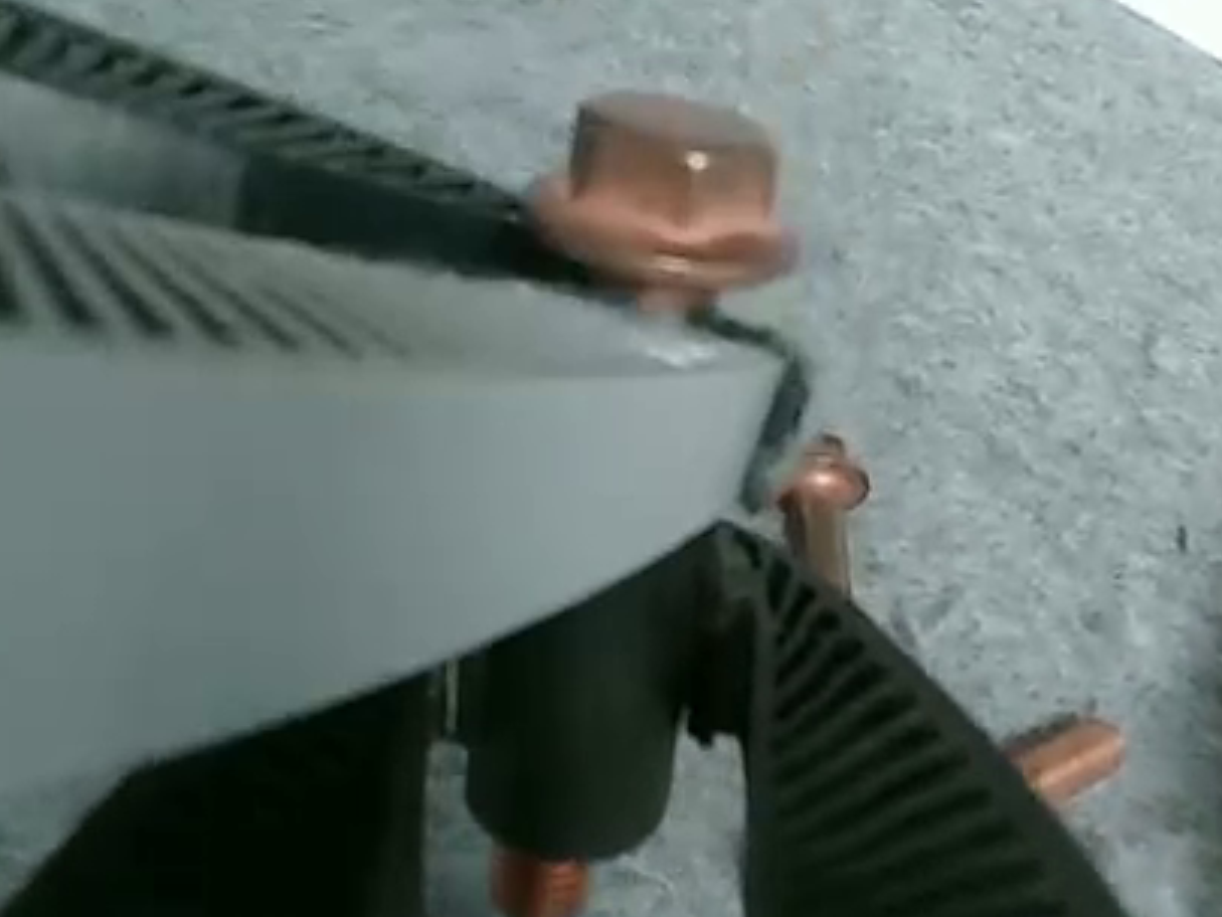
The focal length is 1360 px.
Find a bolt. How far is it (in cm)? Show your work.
Position in the image: (659, 203)
Endpoints: (572, 139), (789, 264)
Size in the image = sqrt((789 - 572)^2 + (264 - 139)^2) = 250 px
Actual size ≈ 1.8 cm
Distance = focal length * actual size / size in the image = 1360 * 1.8 / 250 = 9.8 cm
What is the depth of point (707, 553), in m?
0.118
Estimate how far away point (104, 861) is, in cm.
7.9
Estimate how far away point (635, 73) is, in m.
0.357
